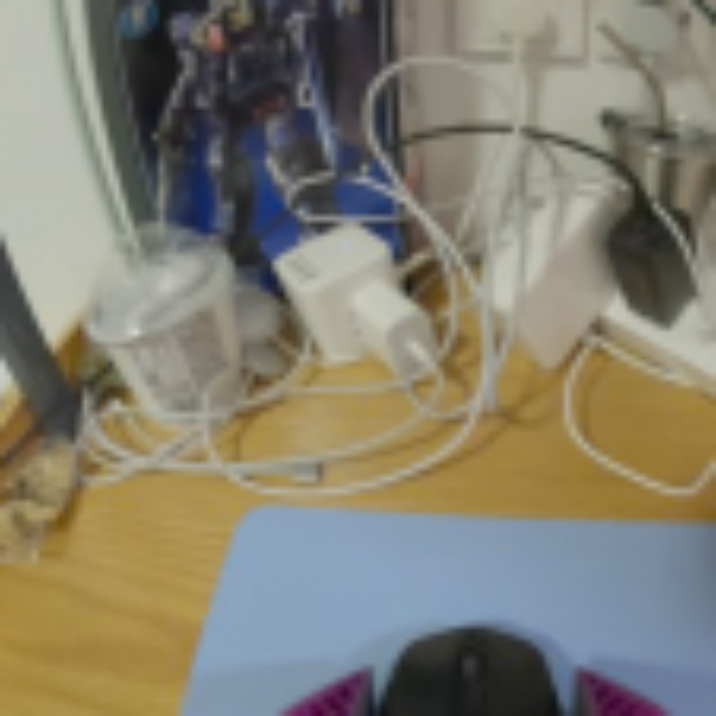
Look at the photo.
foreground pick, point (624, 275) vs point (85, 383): point (624, 275)
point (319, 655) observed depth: 7.9 in
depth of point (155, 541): 10.5 in
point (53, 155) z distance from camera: 16.6 in
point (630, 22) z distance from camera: 11.6 in
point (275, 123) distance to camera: 13.2 in
